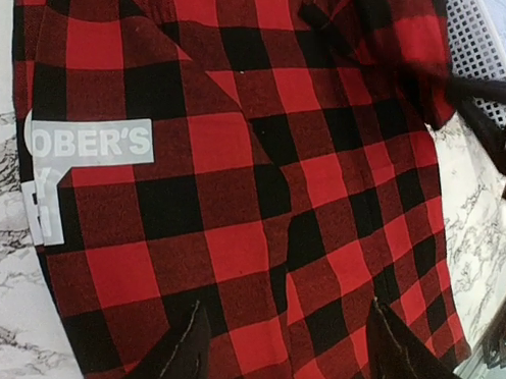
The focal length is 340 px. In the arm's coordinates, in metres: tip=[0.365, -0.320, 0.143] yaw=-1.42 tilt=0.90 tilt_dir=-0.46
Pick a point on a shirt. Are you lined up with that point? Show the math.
Shirt: at (180, 120)
Where the gripper would land if it went straight down: (169, 275)
Gap right in the picture ≈ 0.000 m
Gap up in the picture ≈ 0.096 m
Picture right, in the arm's axes = (cos(yaw), sin(yaw)) = (cos(-1.42), sin(-1.42)) = (0.150, -0.989)
Picture up, in the arm's axes = (-sin(yaw), cos(yaw)) = (0.989, 0.150)
Move = gap right × picture right + gap up × picture up = 0.000 × (0.150, -0.989) + 0.096 × (0.989, 0.150) = (0.095, 0.014) m
Target = tip + move = (0.365, -0.320) + (0.095, 0.014) = (0.460, -0.306) m
Length of the move = √(0.095² + 0.014²) = 0.096 m
Lined up (within 0.02 m)? 0.096 ≥ 0.02, so no
